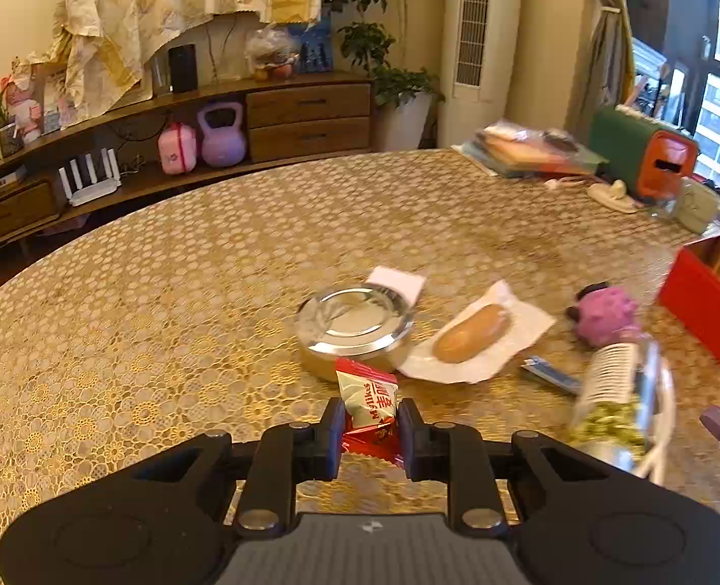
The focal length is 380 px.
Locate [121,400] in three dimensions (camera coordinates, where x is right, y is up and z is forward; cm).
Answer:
(-15.8, -6.9, 20.9)

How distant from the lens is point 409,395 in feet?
0.732

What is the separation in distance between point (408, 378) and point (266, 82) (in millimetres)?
1434

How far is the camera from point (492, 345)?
241mm

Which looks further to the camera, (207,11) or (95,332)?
(207,11)

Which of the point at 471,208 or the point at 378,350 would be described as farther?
the point at 471,208

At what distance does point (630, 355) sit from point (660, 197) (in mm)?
495

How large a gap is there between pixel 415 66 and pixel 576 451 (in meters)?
1.828

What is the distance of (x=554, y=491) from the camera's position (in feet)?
0.197

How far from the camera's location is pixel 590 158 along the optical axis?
51.6 cm

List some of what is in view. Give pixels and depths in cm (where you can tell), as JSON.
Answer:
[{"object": "purple kettlebell", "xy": [221, 136], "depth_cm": 130.1}, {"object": "round table", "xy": [170, 281], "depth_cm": 30.9}, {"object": "white router", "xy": [92, 177], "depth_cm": 126.0}, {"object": "draped cloth", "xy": [119, 21]}, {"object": "low wooden sideboard", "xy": [303, 112], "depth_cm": 134.7}]

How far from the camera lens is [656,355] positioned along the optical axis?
0.181 m

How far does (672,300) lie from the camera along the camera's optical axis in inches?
11.18

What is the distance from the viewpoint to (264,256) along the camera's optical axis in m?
0.337

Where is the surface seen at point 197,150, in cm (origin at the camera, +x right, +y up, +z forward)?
(-63.4, 56.2, 132.6)

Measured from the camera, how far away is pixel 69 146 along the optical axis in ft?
3.720

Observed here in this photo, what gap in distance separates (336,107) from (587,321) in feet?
4.556

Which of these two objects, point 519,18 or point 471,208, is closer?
point 471,208
